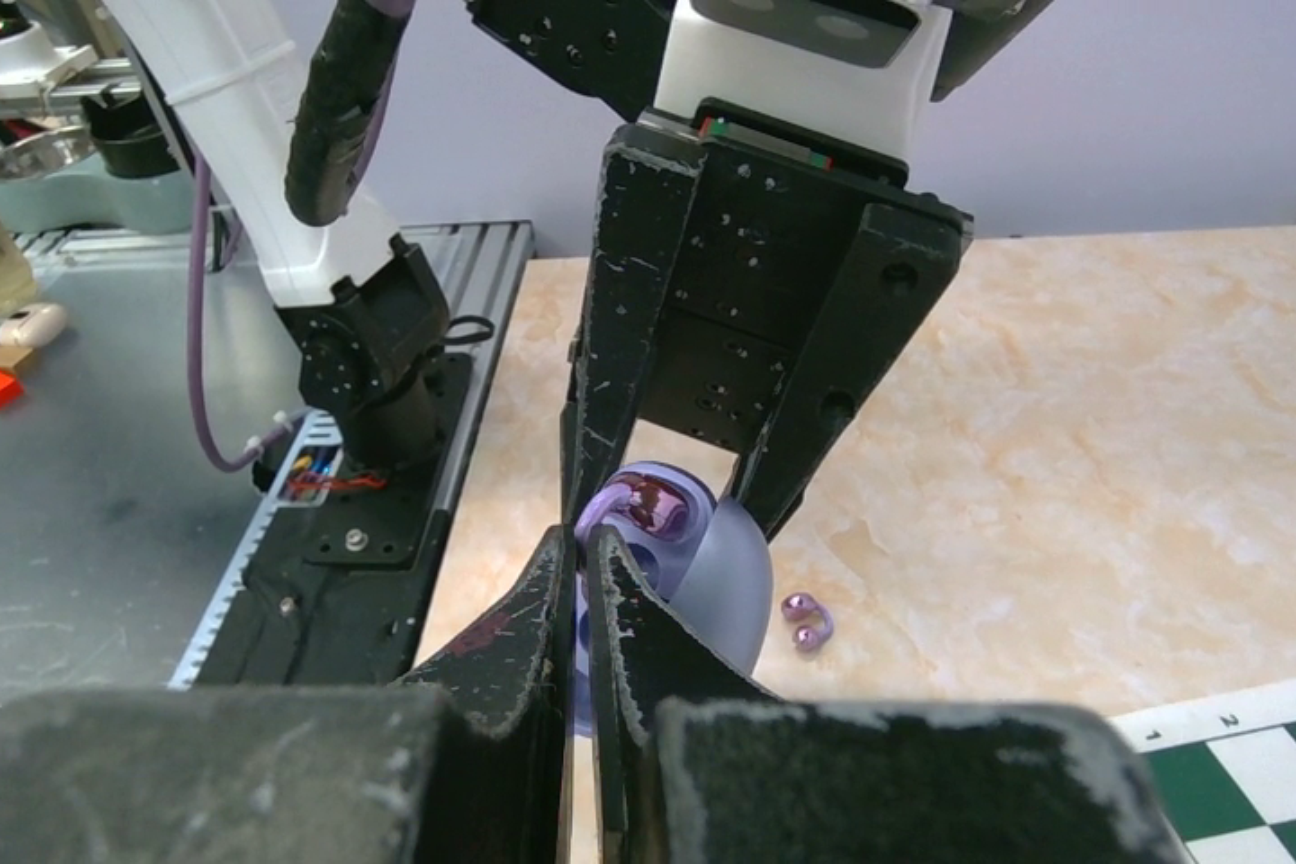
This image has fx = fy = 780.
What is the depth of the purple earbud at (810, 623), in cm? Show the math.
Actual span ~ 2.9 cm
Endpoints: (798, 593), (820, 647)
Apparent span = sqrt((820 - 798)**2 + (647 - 593)**2) = 58 px
Depth = focal length * actual span / apparent span = 780 * 2.9 / 58 = 39.0 cm
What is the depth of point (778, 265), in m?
0.18
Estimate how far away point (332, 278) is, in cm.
40.3
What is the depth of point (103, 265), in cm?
77.3
